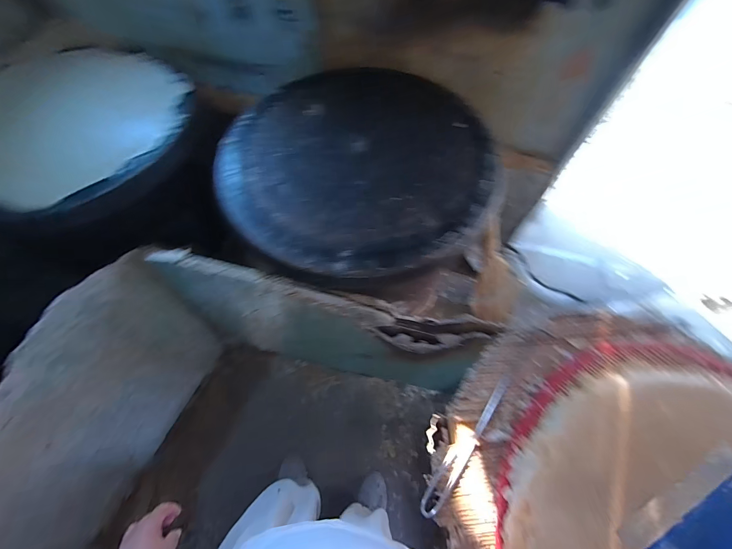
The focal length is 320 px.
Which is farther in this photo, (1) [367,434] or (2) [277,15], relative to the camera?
(1) [367,434]

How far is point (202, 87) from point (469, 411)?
4.050 feet

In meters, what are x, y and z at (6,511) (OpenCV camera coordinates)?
(-0.749, 0.495, 0.665)

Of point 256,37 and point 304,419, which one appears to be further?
point 304,419

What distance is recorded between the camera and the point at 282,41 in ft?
3.158

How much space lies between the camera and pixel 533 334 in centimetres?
61.2

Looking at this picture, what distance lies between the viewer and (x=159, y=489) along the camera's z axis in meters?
1.021

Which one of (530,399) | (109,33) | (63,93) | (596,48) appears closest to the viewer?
(530,399)

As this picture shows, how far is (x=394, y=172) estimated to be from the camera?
2.246ft

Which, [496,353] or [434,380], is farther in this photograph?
[434,380]

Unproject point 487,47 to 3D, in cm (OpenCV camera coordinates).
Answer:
(32.1, -60.3, 84.6)

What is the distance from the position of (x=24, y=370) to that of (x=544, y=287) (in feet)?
5.285

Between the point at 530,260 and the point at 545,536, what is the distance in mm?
1119

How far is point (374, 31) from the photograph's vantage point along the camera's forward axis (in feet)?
2.795

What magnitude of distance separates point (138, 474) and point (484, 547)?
1.031 m

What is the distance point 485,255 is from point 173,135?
104.2 cm

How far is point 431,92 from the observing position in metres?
0.784

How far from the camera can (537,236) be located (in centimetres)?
133.5

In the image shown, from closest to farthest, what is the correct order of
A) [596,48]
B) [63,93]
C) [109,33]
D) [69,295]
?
1. [69,295]
2. [596,48]
3. [63,93]
4. [109,33]

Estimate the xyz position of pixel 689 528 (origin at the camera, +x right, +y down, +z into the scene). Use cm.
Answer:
(38.6, 30.3, 38.1)

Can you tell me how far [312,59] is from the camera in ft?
3.114

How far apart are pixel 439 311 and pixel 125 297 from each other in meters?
1.020

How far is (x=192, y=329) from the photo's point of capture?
3.375 ft
